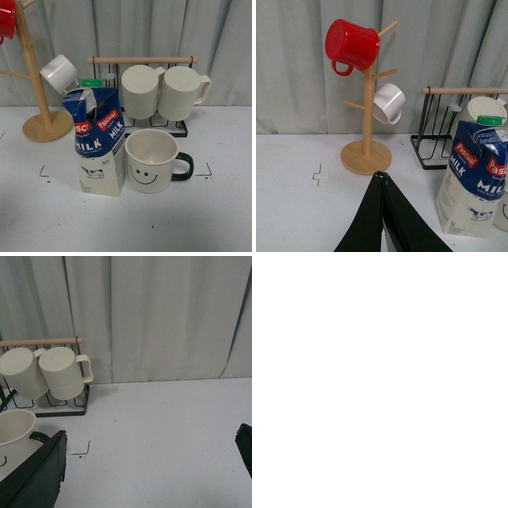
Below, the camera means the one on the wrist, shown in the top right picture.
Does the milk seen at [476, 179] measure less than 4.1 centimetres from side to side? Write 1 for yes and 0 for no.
0
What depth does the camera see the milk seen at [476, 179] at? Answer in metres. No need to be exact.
0.29
